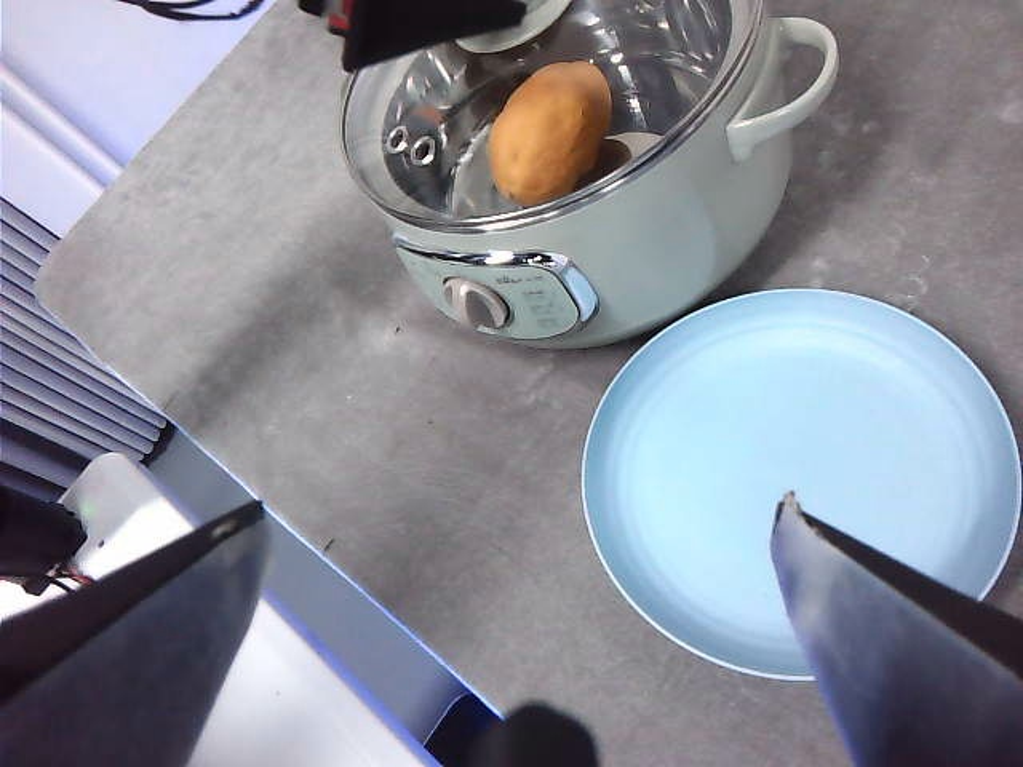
Query: For a 3 centimeters opening, is the potato narrow enough? Return JSON.
Result: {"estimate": false}
Query: What is the real-world size of the potato at its longest (cm)? Return JSON.
Result: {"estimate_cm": 9.3}
Query: What's the depth of the bare blue plate in this frame (cm)? Return JSON.
Result: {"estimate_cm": 36.6}
